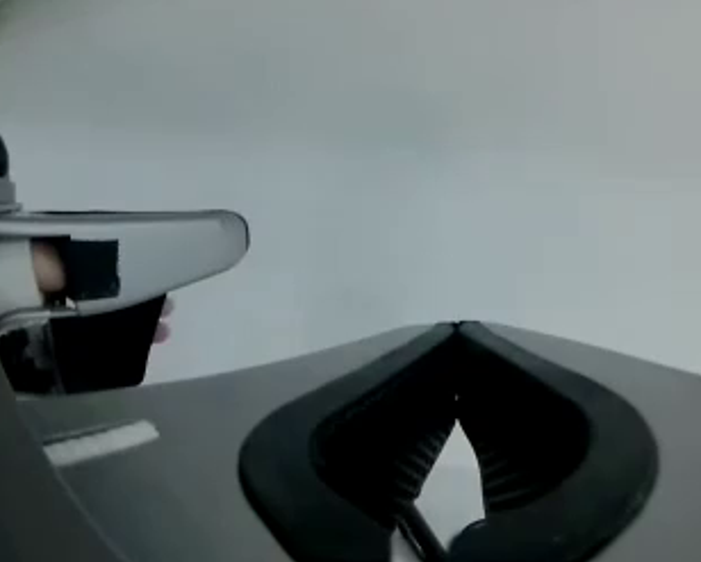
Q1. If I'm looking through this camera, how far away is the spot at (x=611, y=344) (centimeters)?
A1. Roughly 48.2 cm.

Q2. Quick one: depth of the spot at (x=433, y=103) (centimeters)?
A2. Roughly 53.9 cm.

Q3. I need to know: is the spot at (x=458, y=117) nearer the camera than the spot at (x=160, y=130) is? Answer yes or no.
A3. Yes.

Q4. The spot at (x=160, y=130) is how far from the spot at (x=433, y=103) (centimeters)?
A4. Roughly 61.2 cm.

